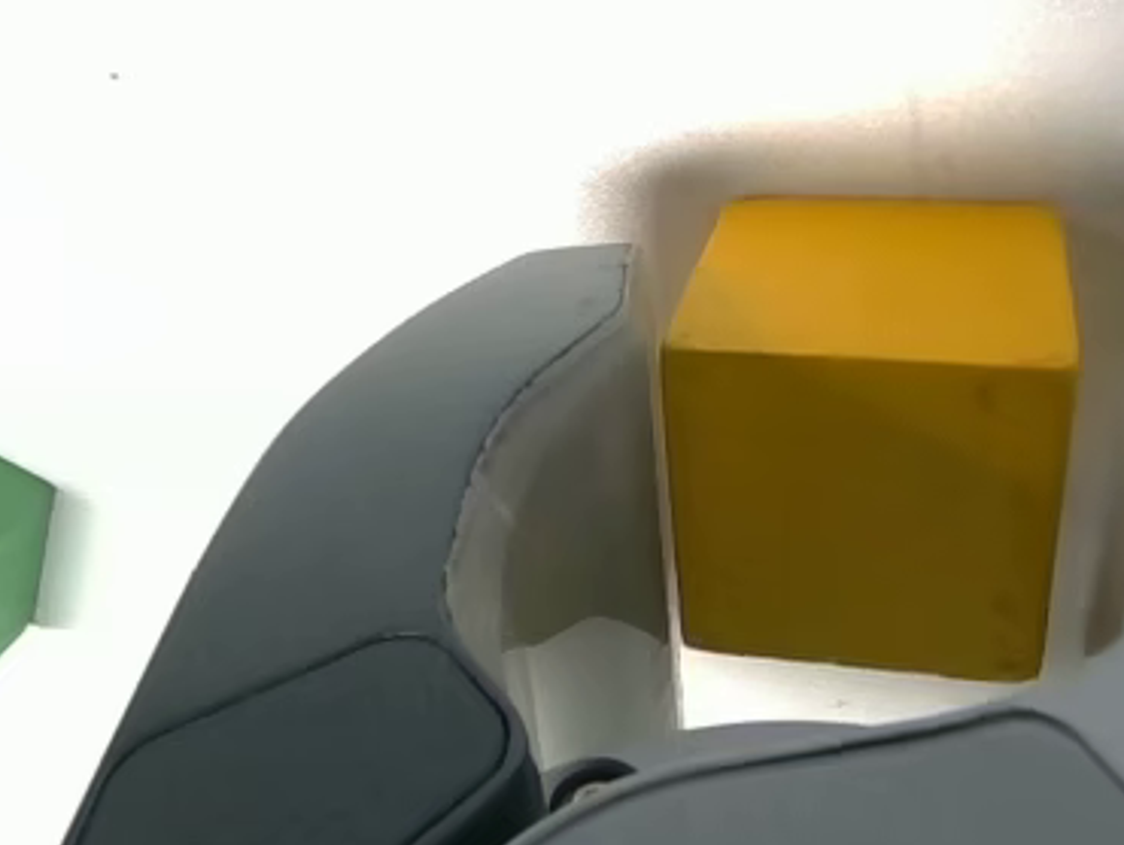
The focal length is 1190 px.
- Would a gripper starting at the left edge of the image have more or less risk of hitting the yellow cube at (867, 357) than one at the right edge?
- less
- In a 1x2 grid whose cells are indexed by increasing x, which cell contains the yellow cube at (867, 357), column 0 or column 1?
- column 1
